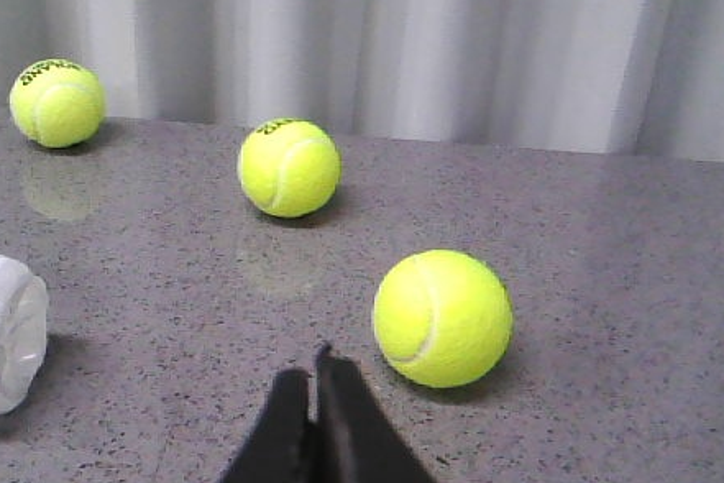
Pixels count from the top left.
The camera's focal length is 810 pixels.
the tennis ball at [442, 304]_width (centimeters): 6
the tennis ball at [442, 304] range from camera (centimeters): 37
